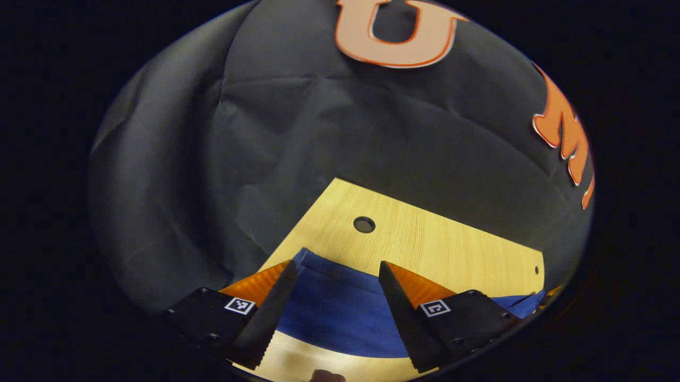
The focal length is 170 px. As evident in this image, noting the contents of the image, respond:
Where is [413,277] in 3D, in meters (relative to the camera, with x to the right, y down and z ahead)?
(0.058, 0.074, 0.110)

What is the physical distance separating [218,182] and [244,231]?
291 mm

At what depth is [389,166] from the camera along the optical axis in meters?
0.448

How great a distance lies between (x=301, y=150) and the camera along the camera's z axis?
504 mm

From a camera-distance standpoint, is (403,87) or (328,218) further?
(328,218)

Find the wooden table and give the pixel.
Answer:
[425,238]

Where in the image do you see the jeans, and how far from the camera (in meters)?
(340,313), 0.238 meters

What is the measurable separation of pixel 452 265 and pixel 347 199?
1.229 ft

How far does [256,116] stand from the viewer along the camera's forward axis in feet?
1.391

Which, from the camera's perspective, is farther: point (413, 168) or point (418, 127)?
point (413, 168)

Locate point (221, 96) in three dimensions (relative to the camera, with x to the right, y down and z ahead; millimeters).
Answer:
(-360, -343, 341)

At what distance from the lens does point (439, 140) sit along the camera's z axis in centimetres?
31.9

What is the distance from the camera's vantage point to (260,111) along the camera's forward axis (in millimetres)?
413

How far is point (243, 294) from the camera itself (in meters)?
0.077

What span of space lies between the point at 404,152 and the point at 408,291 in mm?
377

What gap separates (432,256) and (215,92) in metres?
0.807

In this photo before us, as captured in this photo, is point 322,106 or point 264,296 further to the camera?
point 322,106

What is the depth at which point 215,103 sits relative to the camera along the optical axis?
0.340 m

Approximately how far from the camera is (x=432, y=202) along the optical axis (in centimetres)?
46.6
